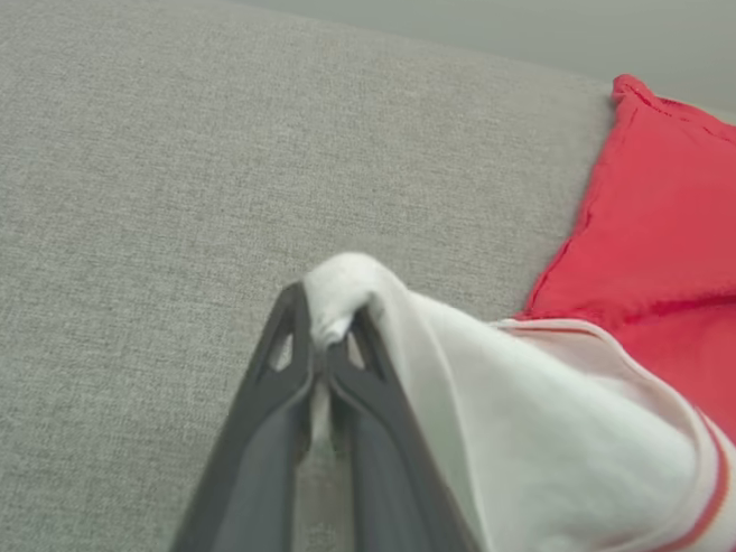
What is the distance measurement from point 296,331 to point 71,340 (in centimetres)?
11.1

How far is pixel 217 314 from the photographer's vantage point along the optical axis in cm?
18.3

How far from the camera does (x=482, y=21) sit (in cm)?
62.2

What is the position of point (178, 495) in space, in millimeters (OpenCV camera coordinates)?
(-52, 60, 145)

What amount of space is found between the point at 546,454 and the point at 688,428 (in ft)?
0.113

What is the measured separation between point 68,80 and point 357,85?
6.08 inches

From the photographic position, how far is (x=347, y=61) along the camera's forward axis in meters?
0.334

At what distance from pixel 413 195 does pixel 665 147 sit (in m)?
0.178

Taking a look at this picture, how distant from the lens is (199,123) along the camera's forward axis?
0.249 meters

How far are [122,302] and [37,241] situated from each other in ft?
0.141

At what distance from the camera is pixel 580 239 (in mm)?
252

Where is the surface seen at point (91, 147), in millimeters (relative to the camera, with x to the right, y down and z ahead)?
(-119, -56, 221)

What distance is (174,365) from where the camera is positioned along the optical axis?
0.167 m

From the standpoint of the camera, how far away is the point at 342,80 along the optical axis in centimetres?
31.2

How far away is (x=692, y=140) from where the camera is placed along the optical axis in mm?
352

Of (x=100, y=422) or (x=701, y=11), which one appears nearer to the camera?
(x=100, y=422)

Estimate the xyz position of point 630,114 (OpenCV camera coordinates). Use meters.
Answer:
(0.158, -0.099, 0.351)

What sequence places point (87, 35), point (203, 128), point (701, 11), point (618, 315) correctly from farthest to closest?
point (701, 11)
point (87, 35)
point (203, 128)
point (618, 315)

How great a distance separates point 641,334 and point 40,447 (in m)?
0.217

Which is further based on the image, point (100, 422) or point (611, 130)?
point (611, 130)

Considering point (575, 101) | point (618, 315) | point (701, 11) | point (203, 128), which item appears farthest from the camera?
point (701, 11)

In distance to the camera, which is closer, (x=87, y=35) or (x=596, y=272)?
(x=596, y=272)

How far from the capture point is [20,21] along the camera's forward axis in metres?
0.286
